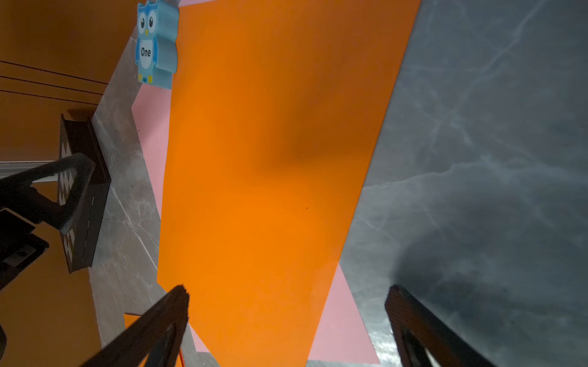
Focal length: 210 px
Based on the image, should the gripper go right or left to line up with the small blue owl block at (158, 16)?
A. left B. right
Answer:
A
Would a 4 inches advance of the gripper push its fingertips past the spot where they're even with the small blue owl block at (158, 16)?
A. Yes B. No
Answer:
B
